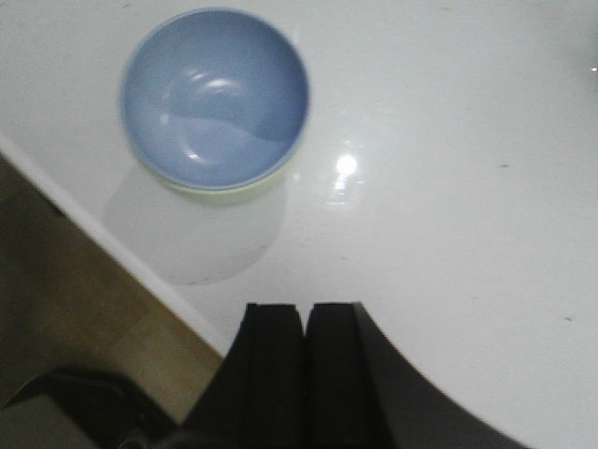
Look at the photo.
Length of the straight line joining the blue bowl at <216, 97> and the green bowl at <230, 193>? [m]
Approximately 0.106 m

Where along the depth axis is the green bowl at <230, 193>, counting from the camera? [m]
Approximately 0.315 m

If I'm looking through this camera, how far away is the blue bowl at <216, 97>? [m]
Approximately 0.380 m

